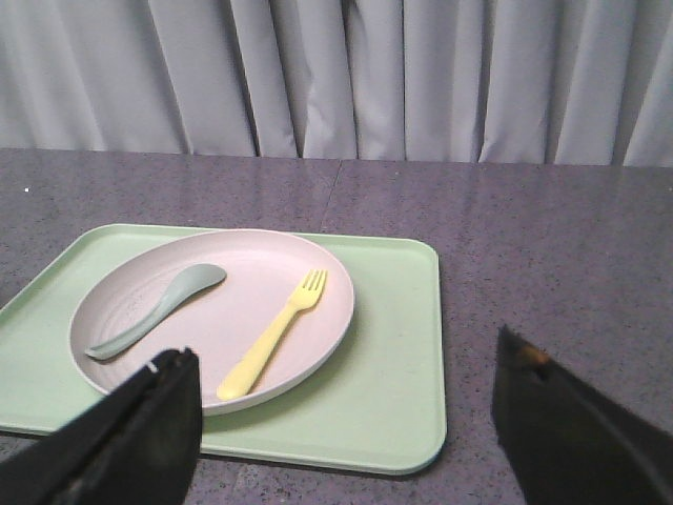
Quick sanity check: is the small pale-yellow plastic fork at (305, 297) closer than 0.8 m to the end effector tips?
Yes.
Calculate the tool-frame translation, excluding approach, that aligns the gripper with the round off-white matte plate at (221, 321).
0.101 m to the left, 0.150 m down.
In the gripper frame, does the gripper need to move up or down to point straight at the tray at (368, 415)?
Down.
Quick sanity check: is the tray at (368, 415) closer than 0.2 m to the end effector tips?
No.
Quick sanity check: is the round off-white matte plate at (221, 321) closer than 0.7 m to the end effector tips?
Yes.
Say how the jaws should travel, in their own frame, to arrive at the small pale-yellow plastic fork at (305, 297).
0.030 m to the left, 0.138 m down, 0.314 m forward.
